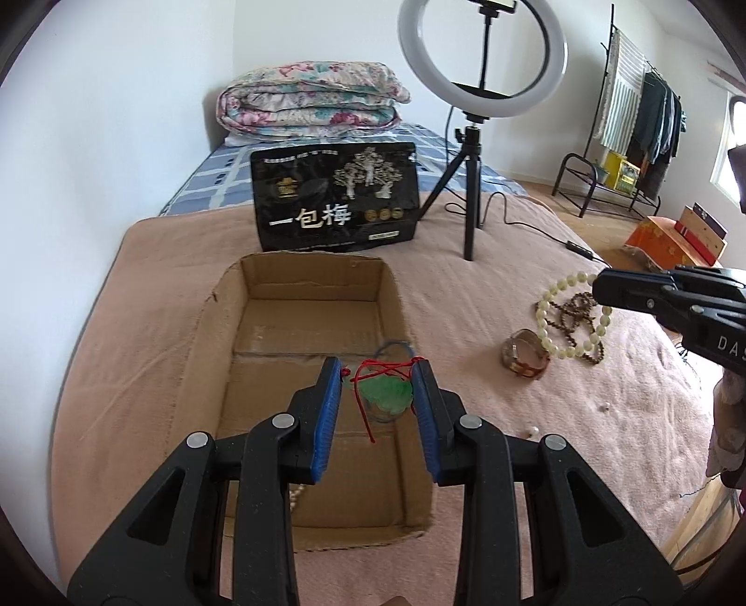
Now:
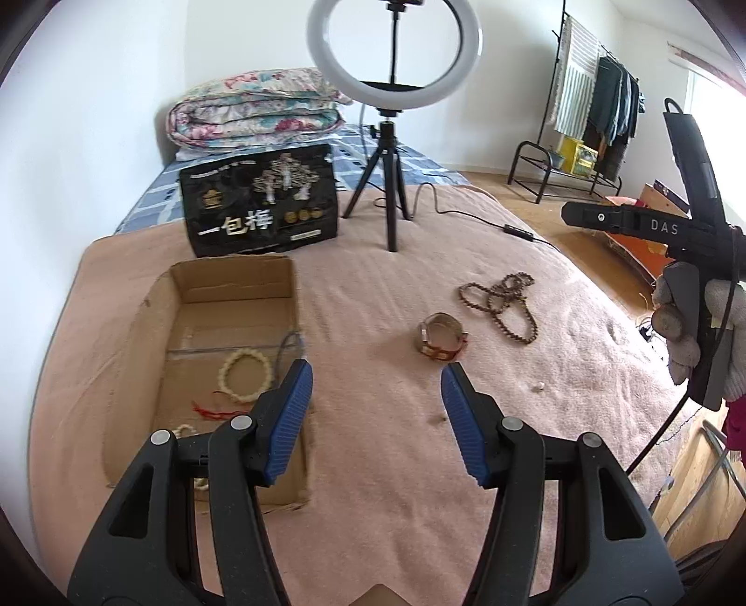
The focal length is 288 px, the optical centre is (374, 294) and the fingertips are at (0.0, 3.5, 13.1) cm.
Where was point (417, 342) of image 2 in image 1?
[504, 358]
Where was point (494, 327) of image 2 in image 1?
[568, 346]
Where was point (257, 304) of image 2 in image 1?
[337, 306]
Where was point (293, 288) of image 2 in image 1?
[386, 293]
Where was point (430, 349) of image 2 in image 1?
[518, 365]
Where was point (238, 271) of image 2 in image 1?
[321, 269]
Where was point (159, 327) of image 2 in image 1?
[226, 324]
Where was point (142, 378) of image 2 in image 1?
[206, 384]
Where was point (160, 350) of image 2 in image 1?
[226, 350]
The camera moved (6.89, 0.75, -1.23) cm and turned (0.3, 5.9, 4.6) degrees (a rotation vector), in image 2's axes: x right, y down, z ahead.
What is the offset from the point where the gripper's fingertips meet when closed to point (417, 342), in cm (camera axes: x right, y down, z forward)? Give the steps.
In image 1: (504, 358)
Lens distortion: too large to triangulate
Depth by eye ≈ 31.5 cm
Right of the camera ≈ 4.7 cm
Down from the camera ≈ 5.4 cm
Offset = (right, down, depth) - fingertips = (4.7, 5.4, 31.5) - (0.0, 3.5, 13.1) = (4.7, 1.9, 18.4) cm
If I closed now, would that point be between the fingertips? no
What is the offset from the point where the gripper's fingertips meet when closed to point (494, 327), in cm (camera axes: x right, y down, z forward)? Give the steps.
In image 1: (568, 346)
Lens distortion: too large to triangulate
Depth by eye ≈ 34.1 cm
Right of the camera ≈ 15.2 cm
Down from the camera ≈ 4.2 cm
Offset = (right, down, depth) - fingertips = (15.2, 4.2, 34.1) - (0.0, 3.5, 13.1) = (15.2, 0.7, 21.0) cm
If I closed now, would that point be between the fingertips? no
